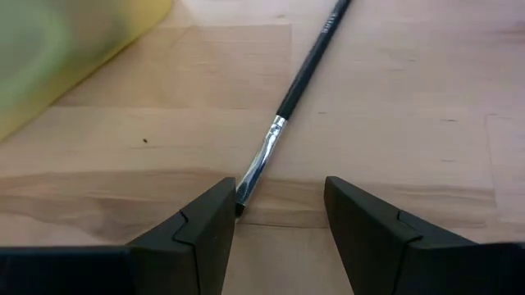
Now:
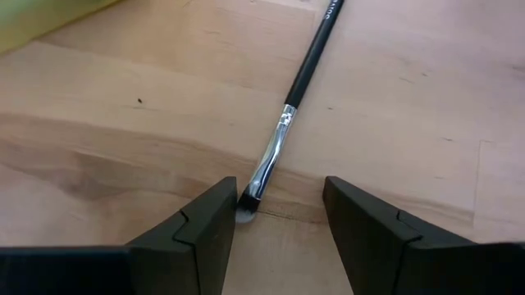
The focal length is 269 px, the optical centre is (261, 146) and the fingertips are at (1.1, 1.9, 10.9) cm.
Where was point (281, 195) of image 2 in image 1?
[288, 206]
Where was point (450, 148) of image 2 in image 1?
[453, 129]
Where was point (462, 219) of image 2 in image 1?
[481, 199]
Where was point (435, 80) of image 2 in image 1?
[426, 64]
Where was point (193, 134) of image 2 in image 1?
[195, 162]
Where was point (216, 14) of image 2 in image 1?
[201, 47]
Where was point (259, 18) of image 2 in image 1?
[241, 42]
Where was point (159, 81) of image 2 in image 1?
[158, 120]
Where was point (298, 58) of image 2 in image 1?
[282, 71]
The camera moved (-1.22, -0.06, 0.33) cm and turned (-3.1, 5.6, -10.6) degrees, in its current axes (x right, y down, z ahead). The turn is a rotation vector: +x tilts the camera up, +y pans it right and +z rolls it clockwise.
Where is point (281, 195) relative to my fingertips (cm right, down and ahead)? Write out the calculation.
Same point in image 1: (288, 206)
Lens distortion: small
Without the rotation = (288, 206) rotated by (3.1, -5.6, 10.6) degrees = (252, 192)
Disparity in x = 252 - 281 = -29 px
Pixels from centre = 252 - 261 = -9 px
Depth = (focal length × move right - pixels from centre × move ahead) / disparity = (269 × (-1.22) - (-9) × 0.33) / (-29) = (-328.18 - (-2.97)) / (-29) = -325.21 / (-29) = 11.2 cm
Right of the camera = (x - centre x) × depth / focal length = (281 - 261) × 11.2 / 269 = 0.8 cm
Down from the camera = (y - centre y) × depth / focal length = (195 - 146) × 11.2 / 269 = 2.0 cm
Offset = (right, down, depth) - fingertips = (0.8, 2.0, 11.2) - (1.1, 1.9, 10.9) = (-0.3, 0.1, 0.3) cm
Would the fingertips close on that exact spot? yes
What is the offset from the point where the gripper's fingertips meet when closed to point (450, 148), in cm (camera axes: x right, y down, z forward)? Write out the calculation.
Same point in image 1: (453, 129)
Lens distortion: small
Without the rotation = (453, 129) rotated by (3.1, -5.6, 10.6) degrees = (417, 147)
Disparity in x = 417 - 450 = -33 px
Pixels from centre = 417 - 261 = 156 px
Depth = (focal length × move right - pixels from centre × move ahead) / disparity = (269 × (-1.22) - 156 × 0.33) / (-33) = (-328.18 - 51.48) / (-33) = -379.66 / (-33) = 11.5 cm
Right of the camera = (x - centre x) × depth / focal length = (450 - 261) × 11.5 / 269 = 8.1 cm
Down from the camera = (y - centre y) × depth / focal length = (148 - 146) × 11.5 / 269 = 0.1 cm
Offset = (right, down, depth) - fingertips = (8.1, 0.1, 11.5) - (1.1, 1.9, 10.9) = (7.0, -1.8, 0.6) cm
Would the fingertips close on that exact spot? no
